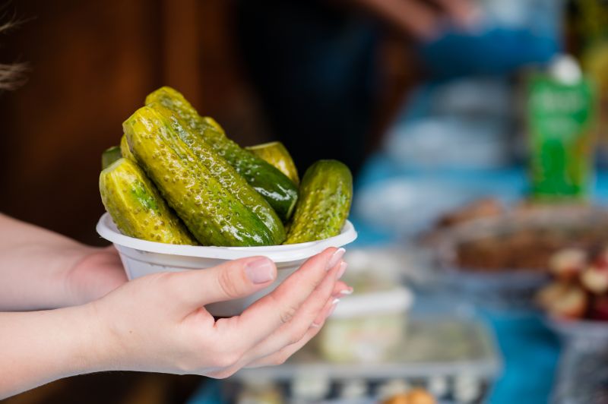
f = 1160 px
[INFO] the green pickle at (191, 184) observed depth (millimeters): 733
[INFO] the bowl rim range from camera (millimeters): 704
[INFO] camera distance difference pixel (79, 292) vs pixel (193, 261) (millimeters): 125
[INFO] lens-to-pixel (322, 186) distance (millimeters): 790
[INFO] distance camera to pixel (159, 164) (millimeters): 735
